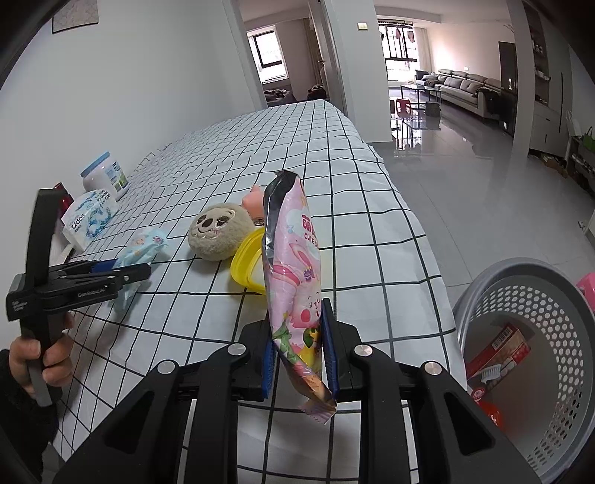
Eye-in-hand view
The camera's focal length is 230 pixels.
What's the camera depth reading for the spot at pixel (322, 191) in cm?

around 28.2 cm

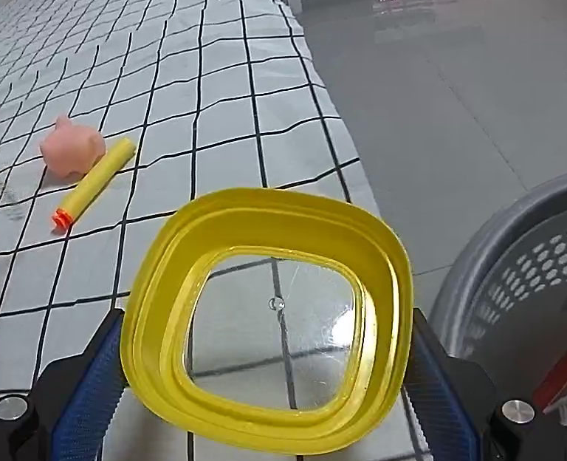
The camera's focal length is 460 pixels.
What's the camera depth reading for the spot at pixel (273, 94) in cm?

around 28.9 cm

